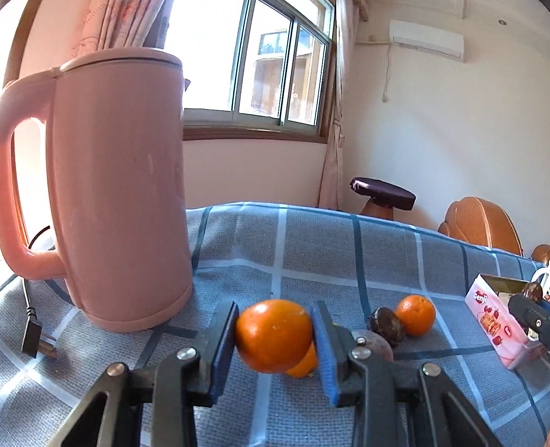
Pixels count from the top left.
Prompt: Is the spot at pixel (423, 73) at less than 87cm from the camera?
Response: No.

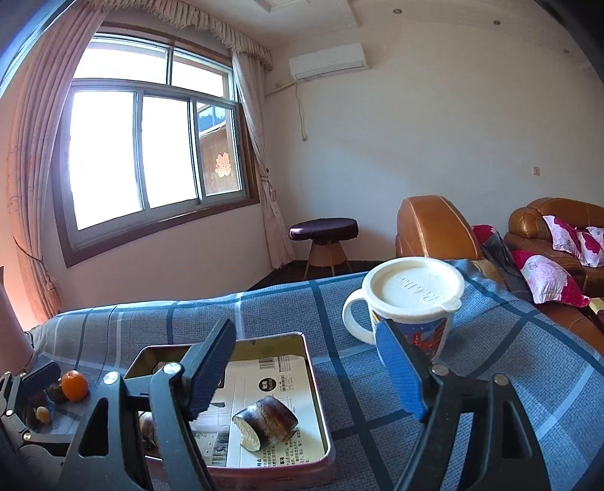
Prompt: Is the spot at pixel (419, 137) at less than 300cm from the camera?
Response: Yes.

